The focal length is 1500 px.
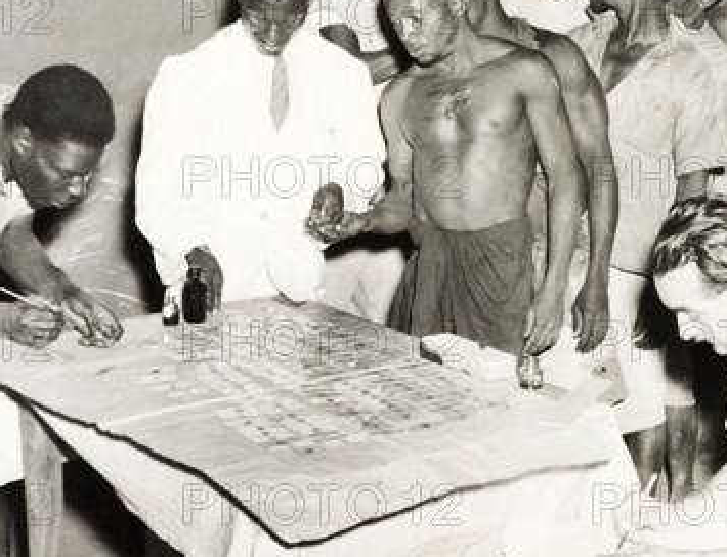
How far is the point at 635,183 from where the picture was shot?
5452 mm

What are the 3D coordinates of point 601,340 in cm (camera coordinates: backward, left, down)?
(-495, -79, 21)

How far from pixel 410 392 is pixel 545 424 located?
392 mm

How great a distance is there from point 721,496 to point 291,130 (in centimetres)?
196

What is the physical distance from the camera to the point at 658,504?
11.7 ft

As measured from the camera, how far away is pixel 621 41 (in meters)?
5.47

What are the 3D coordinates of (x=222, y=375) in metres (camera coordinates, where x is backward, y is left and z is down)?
(-3.80, 0.36, 0.25)

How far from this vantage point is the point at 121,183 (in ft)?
20.6

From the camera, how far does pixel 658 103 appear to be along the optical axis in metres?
5.32

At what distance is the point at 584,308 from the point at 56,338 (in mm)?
1793

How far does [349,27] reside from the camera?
5.80 m

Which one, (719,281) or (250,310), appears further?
(250,310)

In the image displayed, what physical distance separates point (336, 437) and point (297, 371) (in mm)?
551

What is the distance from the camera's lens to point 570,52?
5.08 m

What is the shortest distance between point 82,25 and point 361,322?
7.76ft

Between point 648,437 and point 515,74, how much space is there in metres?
1.55

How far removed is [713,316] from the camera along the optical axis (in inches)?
126

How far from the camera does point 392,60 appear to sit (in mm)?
5879

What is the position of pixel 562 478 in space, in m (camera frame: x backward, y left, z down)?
(-3.27, -0.43, 0.44)

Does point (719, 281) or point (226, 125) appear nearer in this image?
point (719, 281)

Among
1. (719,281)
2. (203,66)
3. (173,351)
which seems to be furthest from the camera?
(203,66)

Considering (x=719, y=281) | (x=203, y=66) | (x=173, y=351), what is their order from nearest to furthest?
(x=719, y=281)
(x=173, y=351)
(x=203, y=66)

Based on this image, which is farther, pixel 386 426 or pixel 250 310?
pixel 250 310
